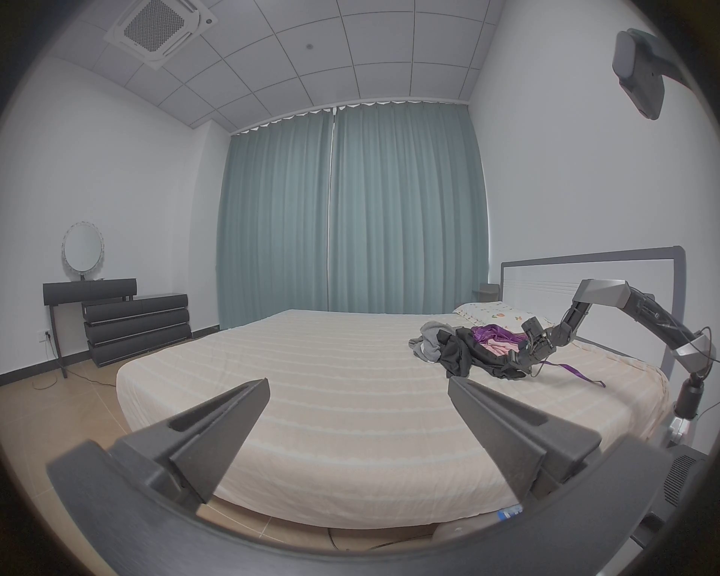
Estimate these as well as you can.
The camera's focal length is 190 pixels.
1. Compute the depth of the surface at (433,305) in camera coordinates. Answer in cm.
about 191.2 cm
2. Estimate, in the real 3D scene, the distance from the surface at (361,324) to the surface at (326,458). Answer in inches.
about 39.6 in
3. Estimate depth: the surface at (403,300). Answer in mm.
about 1952 mm
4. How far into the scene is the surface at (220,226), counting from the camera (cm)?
about 222.1 cm
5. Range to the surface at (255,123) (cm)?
about 203.8 cm
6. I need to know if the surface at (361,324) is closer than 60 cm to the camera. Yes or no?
no
